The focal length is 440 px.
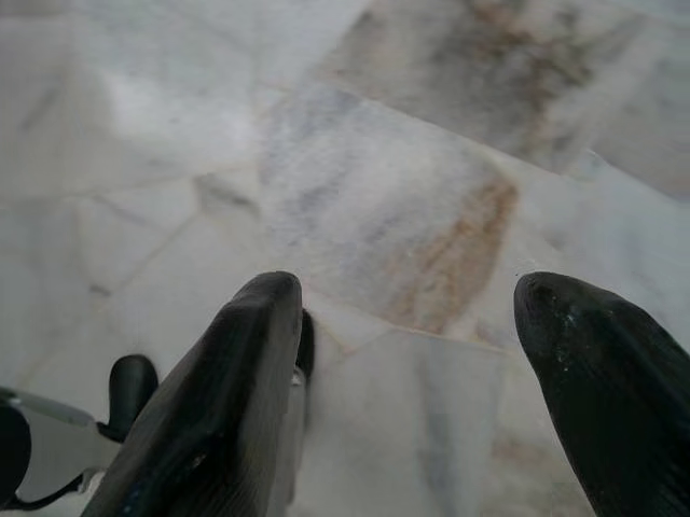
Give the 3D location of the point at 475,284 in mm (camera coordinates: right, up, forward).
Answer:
(200, -45, 666)

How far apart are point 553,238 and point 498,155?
155 millimetres

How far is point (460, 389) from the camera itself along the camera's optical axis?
65.4 centimetres

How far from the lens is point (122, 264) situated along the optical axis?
67.5cm

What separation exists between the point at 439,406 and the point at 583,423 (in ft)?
2.030

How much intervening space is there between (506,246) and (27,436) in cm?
61.6

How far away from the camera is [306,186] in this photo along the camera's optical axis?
685 millimetres

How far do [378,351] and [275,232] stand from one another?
24.3 cm

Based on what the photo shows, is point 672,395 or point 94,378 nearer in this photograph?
point 672,395

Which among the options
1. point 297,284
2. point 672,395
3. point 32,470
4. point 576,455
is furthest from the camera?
point 32,470

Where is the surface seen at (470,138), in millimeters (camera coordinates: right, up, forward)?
(198, 185, 687)

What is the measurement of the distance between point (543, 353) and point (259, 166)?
2.122 ft

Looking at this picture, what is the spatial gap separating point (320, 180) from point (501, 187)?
284 mm

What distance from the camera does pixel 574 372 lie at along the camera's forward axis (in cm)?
7.6

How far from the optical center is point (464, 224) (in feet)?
2.216

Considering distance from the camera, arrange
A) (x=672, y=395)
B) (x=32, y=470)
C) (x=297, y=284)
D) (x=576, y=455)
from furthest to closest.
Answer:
(x=32, y=470) → (x=297, y=284) → (x=576, y=455) → (x=672, y=395)

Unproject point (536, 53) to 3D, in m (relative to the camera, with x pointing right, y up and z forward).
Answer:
(0.316, 0.335, 0.717)

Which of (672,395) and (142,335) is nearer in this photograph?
(672,395)

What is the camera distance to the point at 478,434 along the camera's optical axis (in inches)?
25.57

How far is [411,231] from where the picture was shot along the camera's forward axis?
2.218 ft

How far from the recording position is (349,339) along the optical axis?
0.664 metres

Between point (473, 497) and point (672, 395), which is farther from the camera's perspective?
point (473, 497)

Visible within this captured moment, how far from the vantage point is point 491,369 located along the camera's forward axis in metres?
0.655
